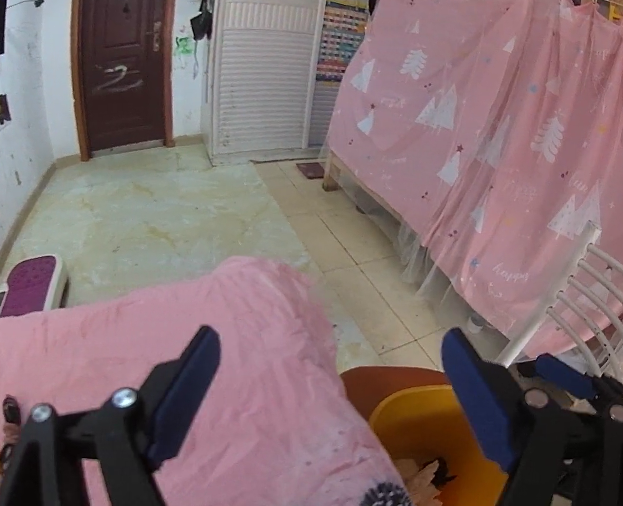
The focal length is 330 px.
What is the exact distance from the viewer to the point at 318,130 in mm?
2545

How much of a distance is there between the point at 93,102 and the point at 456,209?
2.844m

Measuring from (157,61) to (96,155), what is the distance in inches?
38.84

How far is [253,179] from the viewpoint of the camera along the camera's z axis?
7.280 ft

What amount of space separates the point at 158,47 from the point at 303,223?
6.532ft

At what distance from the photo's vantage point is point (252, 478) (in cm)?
18.2

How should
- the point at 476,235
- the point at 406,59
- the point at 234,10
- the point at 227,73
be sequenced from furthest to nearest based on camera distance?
the point at 227,73
the point at 234,10
the point at 406,59
the point at 476,235

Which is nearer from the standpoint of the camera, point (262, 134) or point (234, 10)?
point (234, 10)

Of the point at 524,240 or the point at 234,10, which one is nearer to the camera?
the point at 524,240

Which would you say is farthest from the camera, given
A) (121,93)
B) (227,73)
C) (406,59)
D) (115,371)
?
(121,93)

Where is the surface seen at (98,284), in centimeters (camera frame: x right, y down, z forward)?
(-101.0, 14.7, 129.6)

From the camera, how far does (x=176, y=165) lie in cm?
231.1

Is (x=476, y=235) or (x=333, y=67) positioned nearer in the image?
(x=476, y=235)

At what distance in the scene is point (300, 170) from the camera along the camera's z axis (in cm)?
240.2

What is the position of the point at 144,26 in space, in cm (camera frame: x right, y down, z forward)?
(-140.1, -184.5, 192.3)

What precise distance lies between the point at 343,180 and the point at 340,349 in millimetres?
1174

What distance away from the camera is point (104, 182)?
2.029 m

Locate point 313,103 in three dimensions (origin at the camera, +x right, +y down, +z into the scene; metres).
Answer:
(0.004, -1.174, 2.375)

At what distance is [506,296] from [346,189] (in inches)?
49.14

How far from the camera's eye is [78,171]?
214.7 centimetres

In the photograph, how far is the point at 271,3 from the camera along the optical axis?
1.724m

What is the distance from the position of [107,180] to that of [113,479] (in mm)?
2582

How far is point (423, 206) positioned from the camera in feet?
4.519
